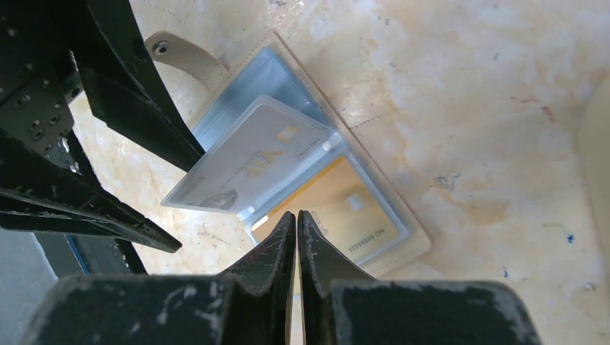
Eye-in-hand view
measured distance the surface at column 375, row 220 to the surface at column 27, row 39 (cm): 17.7
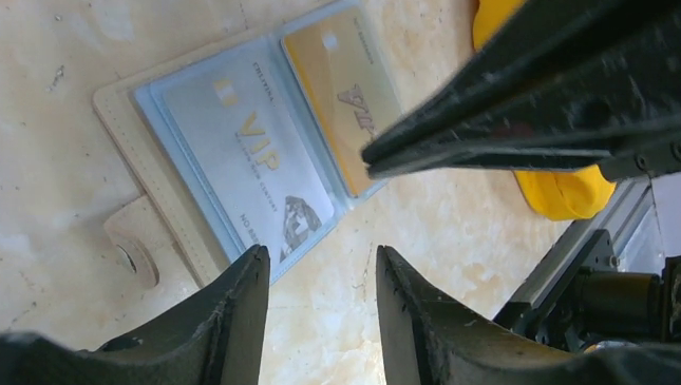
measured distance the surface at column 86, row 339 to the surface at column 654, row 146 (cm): 19.1
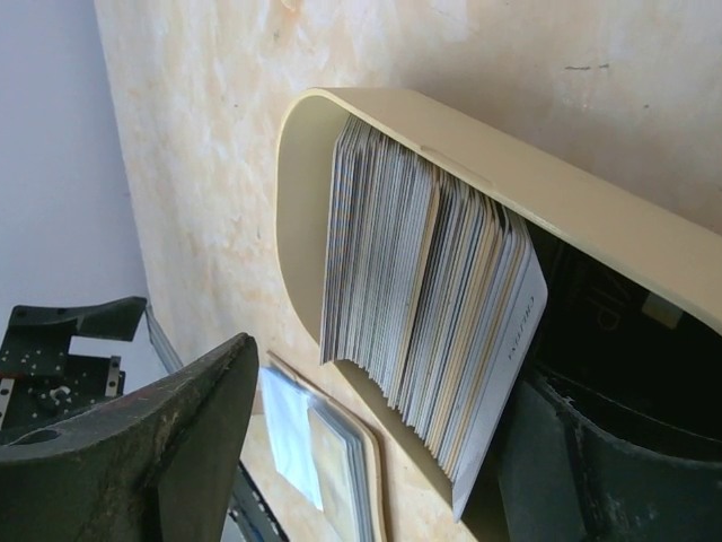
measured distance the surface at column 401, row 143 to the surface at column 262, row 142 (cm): 19.3
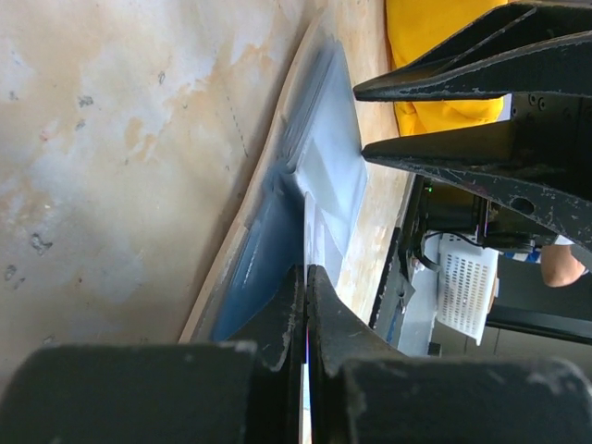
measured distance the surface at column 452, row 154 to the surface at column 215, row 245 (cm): 11.7
